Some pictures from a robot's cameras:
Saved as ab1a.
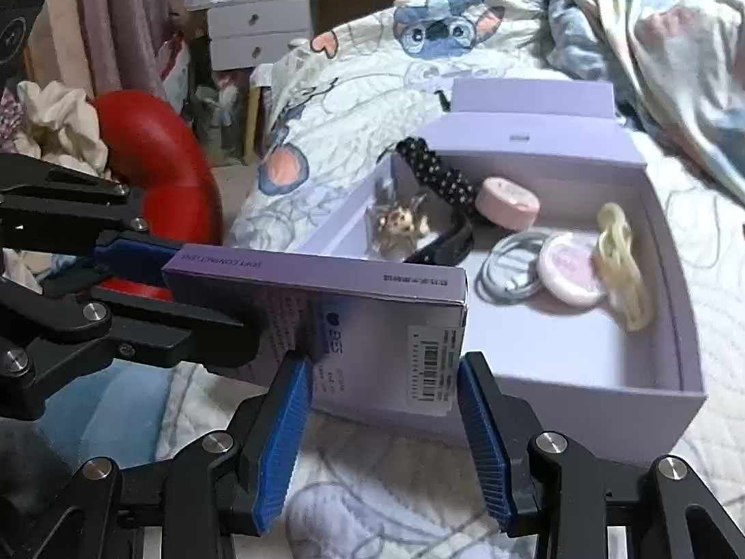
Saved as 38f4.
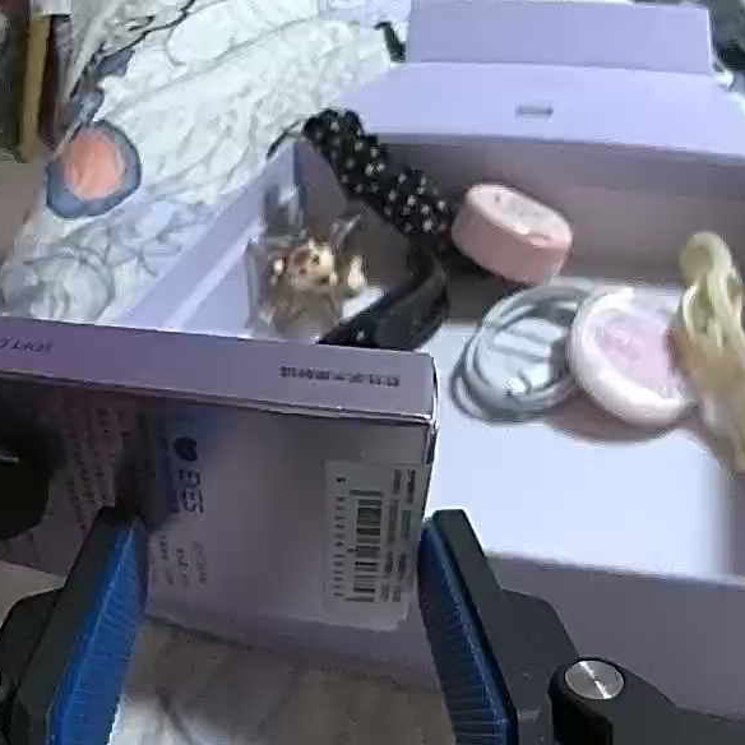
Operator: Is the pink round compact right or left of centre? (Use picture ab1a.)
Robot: Right
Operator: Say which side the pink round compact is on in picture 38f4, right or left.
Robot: Right
